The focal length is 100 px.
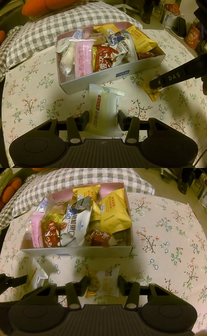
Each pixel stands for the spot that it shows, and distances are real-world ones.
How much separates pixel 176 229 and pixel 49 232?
0.295 m

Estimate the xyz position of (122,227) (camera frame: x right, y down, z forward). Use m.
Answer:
(0.035, -0.049, 0.158)

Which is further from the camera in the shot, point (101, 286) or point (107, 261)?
point (107, 261)

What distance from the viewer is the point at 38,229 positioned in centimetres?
15.8

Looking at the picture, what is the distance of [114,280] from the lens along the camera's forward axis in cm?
12.4

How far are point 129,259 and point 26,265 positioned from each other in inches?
10.12

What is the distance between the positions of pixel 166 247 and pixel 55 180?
38.8 centimetres

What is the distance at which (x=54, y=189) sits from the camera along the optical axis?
0.784 feet

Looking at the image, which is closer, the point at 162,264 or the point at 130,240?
the point at 130,240

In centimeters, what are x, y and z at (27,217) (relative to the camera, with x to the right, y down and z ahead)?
(-28.8, -14.6, 26.4)

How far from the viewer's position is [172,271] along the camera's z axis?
0.157 meters

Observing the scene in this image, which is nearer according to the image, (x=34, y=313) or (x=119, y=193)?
(x=34, y=313)

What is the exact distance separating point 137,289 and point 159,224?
0.189 m

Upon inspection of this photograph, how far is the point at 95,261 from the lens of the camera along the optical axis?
18.1 centimetres

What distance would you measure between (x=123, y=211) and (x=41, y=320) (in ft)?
0.575

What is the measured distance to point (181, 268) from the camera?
6.16 inches

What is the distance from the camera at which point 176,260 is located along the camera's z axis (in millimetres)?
163

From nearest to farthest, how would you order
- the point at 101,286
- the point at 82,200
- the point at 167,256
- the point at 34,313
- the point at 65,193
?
1. the point at 34,313
2. the point at 101,286
3. the point at 82,200
4. the point at 167,256
5. the point at 65,193

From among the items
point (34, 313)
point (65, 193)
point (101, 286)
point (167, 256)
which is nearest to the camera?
point (34, 313)

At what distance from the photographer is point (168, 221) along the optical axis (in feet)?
0.645

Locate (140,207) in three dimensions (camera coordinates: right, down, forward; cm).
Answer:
(9.9, -12.6, 21.6)

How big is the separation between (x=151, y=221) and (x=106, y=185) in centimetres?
15.5

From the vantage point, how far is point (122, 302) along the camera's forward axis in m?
0.152
